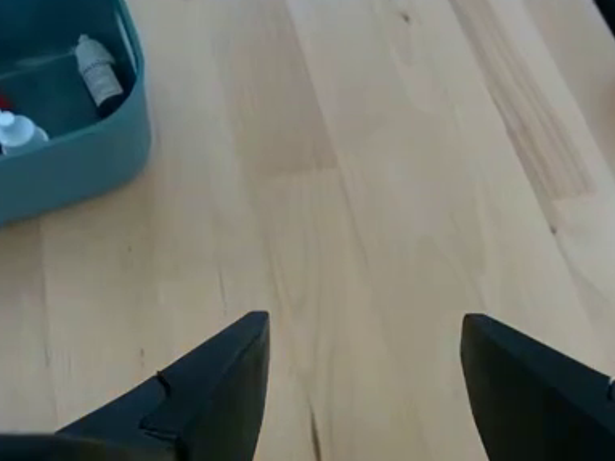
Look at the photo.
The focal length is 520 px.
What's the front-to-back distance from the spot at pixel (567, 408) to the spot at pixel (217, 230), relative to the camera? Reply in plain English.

Around 17.5 cm, I think.

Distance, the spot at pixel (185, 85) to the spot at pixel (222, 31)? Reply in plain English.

Approximately 4.1 cm.

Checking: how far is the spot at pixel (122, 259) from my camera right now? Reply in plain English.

23.3 cm from the camera.

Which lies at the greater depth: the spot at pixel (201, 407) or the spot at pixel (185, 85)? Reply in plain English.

The spot at pixel (185, 85), by depth.

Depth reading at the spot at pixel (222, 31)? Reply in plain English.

Roughly 28.7 cm.

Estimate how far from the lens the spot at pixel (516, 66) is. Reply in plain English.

The spot at pixel (516, 66) sits about 29.3 cm away.

